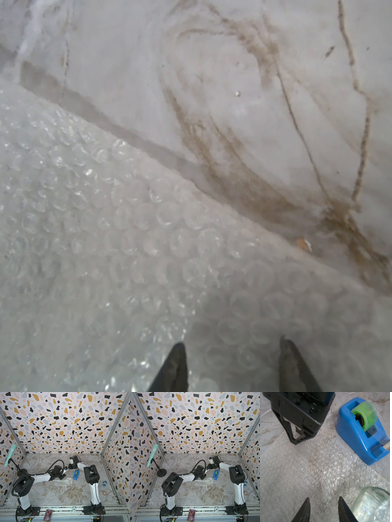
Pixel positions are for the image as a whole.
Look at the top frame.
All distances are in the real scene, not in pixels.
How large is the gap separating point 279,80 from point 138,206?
2.94 inches

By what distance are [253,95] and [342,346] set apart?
0.09 metres

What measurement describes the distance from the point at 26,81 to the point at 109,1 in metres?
0.06

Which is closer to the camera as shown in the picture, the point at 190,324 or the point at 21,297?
the point at 190,324

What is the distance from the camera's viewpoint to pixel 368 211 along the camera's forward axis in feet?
0.29

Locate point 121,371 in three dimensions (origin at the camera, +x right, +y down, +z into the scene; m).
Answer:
(-0.029, 0.066, 0.122)

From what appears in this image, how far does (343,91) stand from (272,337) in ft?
0.27

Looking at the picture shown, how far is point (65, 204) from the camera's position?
0.479 ft

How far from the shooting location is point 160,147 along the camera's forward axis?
0.13 m

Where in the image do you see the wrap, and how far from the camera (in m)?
(27, 227), 0.154 m

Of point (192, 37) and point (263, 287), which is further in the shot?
point (192, 37)

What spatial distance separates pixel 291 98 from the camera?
10.4cm

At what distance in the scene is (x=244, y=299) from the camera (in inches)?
4.05

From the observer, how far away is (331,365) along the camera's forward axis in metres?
0.09

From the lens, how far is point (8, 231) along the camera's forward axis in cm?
16.0

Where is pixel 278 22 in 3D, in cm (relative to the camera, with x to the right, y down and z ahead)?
(3.3, -6.3, 11.0)

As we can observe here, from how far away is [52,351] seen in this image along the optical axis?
0.457 ft

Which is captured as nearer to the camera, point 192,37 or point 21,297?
point 192,37
